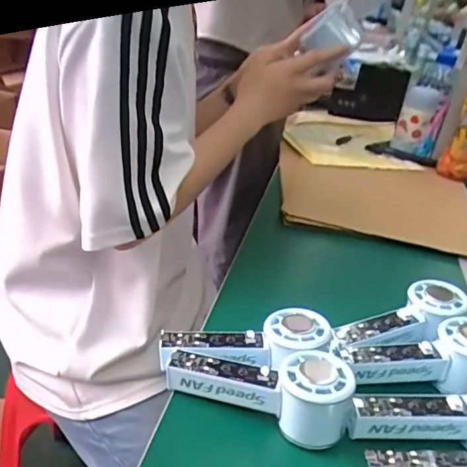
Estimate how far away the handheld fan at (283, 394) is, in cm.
43.8
